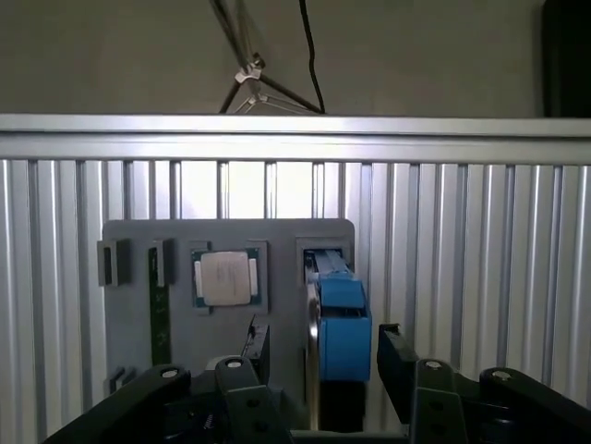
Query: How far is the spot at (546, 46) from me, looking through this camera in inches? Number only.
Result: 41.3
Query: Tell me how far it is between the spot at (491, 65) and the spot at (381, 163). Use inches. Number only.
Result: 39.8
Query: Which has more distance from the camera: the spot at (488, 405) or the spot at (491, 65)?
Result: spot at (491, 65)
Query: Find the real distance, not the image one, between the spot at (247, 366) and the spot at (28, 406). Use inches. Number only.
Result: 12.3
